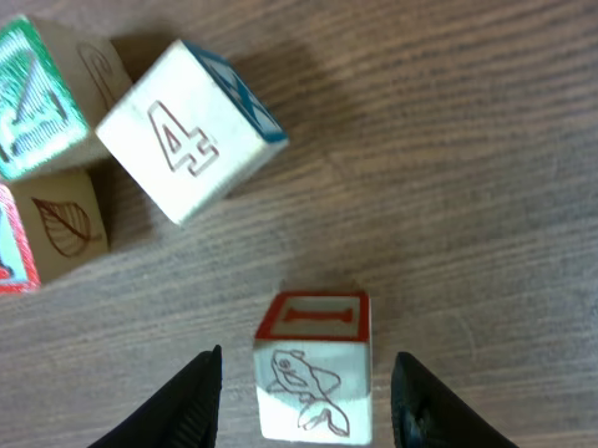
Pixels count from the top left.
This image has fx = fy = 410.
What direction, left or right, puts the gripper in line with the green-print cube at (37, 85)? left
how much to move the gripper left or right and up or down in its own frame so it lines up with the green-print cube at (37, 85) 63 millimetres left, 62 millimetres up
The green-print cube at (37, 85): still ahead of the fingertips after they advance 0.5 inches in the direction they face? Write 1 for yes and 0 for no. 1
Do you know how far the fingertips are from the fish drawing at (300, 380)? 7 millimetres
